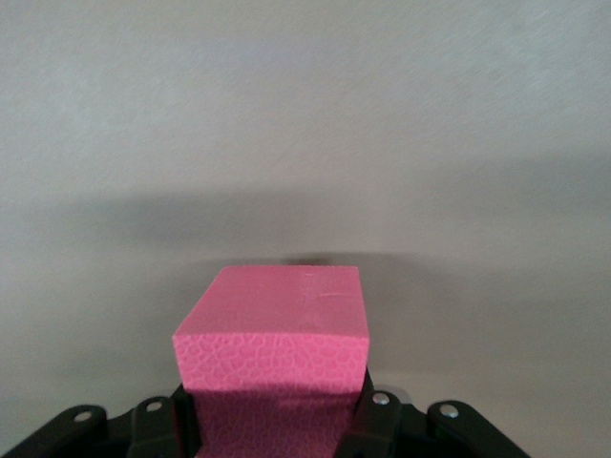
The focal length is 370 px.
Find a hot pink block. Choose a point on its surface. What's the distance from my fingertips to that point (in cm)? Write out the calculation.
Where the fingertips would meet: pixel (283, 364), depth ≈ 16.4 cm
Hot pink block: pixel (272, 345), depth ≈ 11.0 cm
Forward = object depth - fingertip depth = 11.0 - 16.4 = -5.4 cm
Right of the fingertips ≈ 0.0 cm
Down from the fingertips ≈ -2.5 cm
Distance = √(forward² + right² + down²) = √((-5.4)² + 0.0² + (-2.5)²) = 6.0 cm
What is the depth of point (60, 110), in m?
0.205
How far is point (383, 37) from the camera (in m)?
0.176
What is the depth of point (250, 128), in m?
0.195
